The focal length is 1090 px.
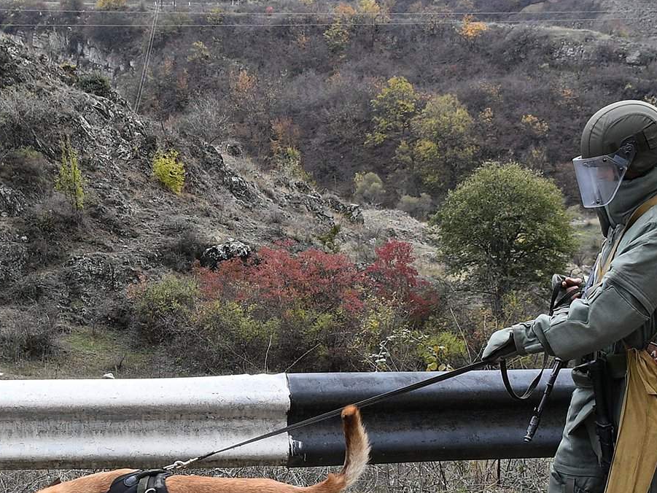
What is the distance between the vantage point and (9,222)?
31.0m

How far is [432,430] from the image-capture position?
171 inches

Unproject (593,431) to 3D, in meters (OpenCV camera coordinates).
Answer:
(0.95, 0.66, 3.94)

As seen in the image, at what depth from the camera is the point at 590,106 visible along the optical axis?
224ft

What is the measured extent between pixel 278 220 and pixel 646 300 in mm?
32882

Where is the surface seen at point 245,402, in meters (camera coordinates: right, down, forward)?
(-0.31, 0.59, 4.08)

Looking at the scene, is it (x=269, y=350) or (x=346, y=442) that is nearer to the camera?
(x=346, y=442)

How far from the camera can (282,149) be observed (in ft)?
214

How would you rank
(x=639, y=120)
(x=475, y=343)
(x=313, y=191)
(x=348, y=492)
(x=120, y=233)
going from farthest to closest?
(x=313, y=191)
(x=120, y=233)
(x=475, y=343)
(x=348, y=492)
(x=639, y=120)

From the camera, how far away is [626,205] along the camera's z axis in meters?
3.78

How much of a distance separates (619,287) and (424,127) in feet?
201

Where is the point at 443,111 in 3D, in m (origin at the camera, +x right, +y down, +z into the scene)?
(6.86, -8.06, 65.37)

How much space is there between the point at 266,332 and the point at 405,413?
69.1ft

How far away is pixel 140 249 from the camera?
31100 millimetres

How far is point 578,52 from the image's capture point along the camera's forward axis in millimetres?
74414

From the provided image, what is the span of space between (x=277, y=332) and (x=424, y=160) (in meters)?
39.0

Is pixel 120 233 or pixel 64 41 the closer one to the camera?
pixel 120 233

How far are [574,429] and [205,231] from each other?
28.7m

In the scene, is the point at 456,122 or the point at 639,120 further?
the point at 456,122

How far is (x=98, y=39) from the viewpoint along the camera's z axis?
7994cm

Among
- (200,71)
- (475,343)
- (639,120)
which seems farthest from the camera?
(200,71)

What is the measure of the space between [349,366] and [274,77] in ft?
174

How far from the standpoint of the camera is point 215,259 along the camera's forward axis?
100 feet
